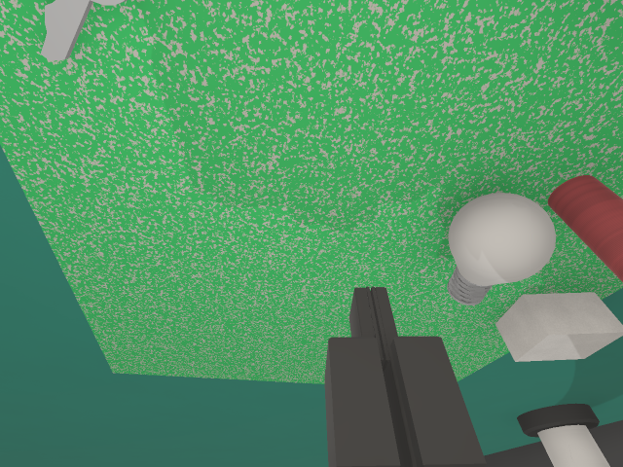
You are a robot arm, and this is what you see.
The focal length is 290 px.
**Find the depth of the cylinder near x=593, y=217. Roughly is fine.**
11 centimeters

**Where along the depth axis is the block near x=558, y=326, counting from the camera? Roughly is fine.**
17 centimeters

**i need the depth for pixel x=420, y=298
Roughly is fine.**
18 centimeters

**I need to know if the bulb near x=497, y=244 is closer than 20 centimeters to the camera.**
yep

